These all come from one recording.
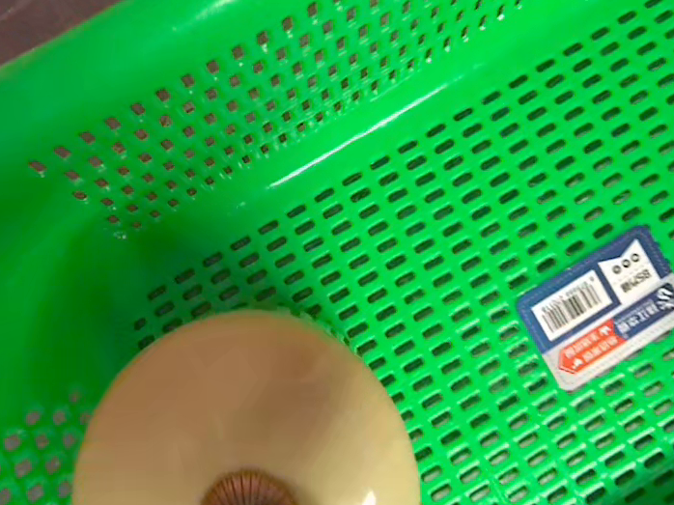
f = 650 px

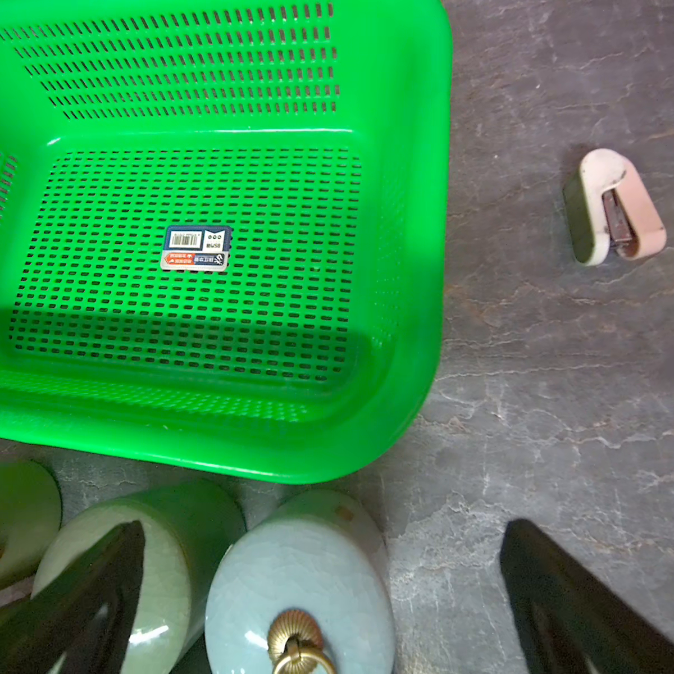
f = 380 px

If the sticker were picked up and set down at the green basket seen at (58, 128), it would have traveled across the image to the left.
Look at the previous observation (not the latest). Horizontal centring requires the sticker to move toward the left.
